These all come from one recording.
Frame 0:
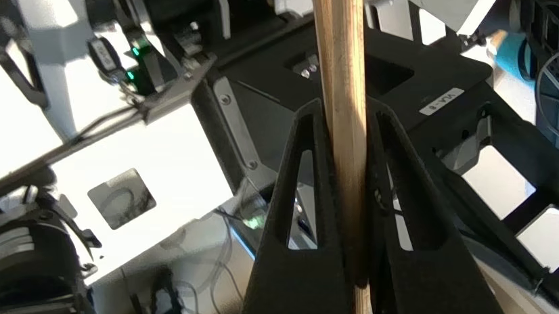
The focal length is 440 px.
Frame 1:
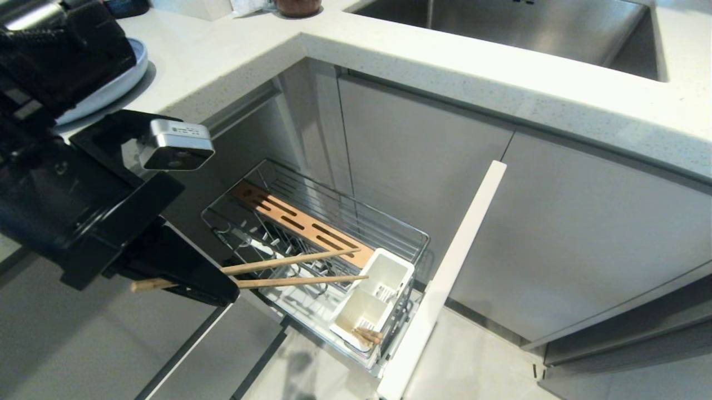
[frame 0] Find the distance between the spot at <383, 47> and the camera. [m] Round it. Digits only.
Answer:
0.41
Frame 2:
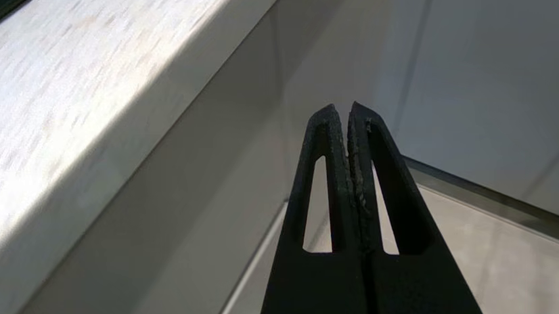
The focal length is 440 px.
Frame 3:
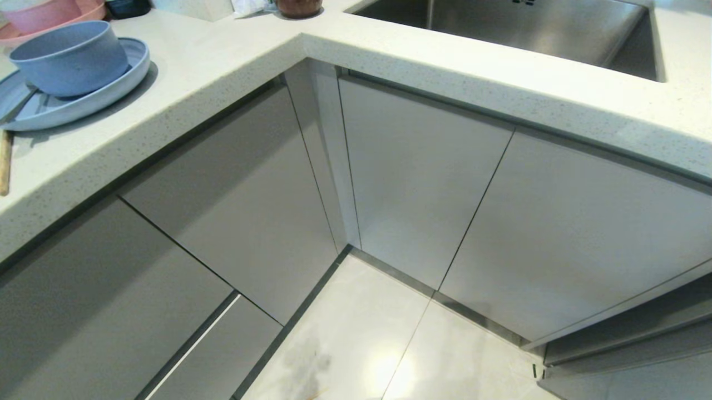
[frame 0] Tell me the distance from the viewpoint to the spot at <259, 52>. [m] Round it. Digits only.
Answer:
0.49
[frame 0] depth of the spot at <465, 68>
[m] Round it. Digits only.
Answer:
0.34
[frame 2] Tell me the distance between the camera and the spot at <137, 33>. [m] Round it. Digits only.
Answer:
0.23
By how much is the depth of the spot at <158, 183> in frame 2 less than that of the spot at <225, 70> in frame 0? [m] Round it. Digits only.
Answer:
0.19
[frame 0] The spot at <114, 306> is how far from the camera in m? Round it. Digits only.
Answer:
1.72
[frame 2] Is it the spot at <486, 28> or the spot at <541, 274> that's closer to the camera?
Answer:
spot at <486, 28>
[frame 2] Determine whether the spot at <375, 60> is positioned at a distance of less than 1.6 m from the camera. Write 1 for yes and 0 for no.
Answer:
1
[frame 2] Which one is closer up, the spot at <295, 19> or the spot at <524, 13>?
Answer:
spot at <295, 19>
